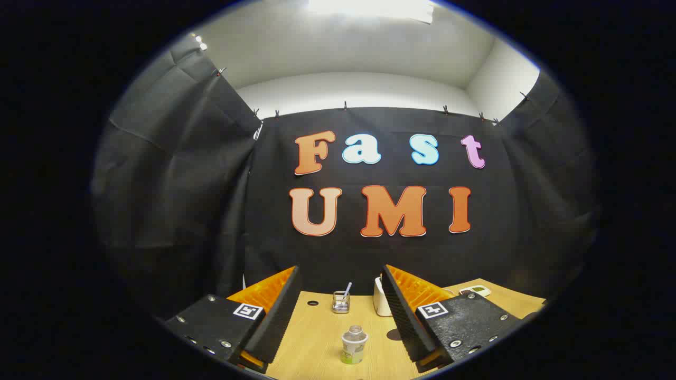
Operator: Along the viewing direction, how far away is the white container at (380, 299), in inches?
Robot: Approximately 21.2 in.
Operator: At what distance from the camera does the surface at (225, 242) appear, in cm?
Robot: Maybe 74.5 cm.
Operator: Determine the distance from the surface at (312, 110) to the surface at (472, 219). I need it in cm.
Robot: roughly 142.3 cm
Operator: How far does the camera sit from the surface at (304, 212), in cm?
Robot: It's 92.2 cm away.
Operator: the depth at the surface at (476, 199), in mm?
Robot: Its depth is about 851 mm.
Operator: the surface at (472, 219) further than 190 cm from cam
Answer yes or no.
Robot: no
